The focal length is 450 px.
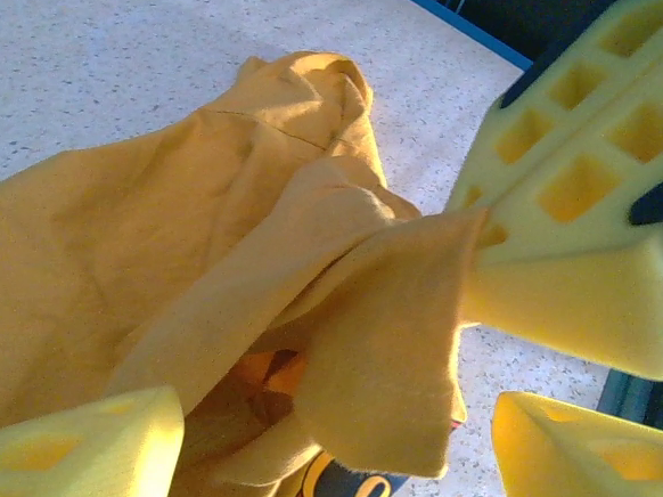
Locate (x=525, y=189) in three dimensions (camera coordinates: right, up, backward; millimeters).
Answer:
(32, 10, -73)

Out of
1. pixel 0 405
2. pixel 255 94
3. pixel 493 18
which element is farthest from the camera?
pixel 493 18

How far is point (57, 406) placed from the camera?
0.228m

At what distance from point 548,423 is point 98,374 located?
239 millimetres

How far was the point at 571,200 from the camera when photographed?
0.072 meters

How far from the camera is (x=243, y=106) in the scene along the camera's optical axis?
36.0cm

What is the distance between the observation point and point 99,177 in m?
0.282

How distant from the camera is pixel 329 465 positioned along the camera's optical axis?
21.9 centimetres

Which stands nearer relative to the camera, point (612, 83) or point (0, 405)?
point (612, 83)

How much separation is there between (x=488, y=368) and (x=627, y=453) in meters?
0.256

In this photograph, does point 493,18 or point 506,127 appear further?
point 493,18

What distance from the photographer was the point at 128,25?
1.406ft

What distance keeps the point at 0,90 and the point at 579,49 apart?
1.373ft

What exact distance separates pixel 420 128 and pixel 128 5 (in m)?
0.322

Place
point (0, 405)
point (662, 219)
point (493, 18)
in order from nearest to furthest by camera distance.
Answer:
point (662, 219) → point (0, 405) → point (493, 18)

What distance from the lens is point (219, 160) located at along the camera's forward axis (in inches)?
13.39

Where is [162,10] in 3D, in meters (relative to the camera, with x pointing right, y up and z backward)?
(-0.174, 0.245, -0.454)

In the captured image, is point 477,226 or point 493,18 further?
point 493,18

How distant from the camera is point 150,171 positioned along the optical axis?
0.313 meters

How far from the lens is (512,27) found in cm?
58.6

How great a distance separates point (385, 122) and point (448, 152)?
2.67 inches

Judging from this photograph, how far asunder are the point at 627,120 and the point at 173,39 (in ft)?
1.500

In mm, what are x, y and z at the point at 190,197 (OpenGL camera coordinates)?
(-101, 36, -319)
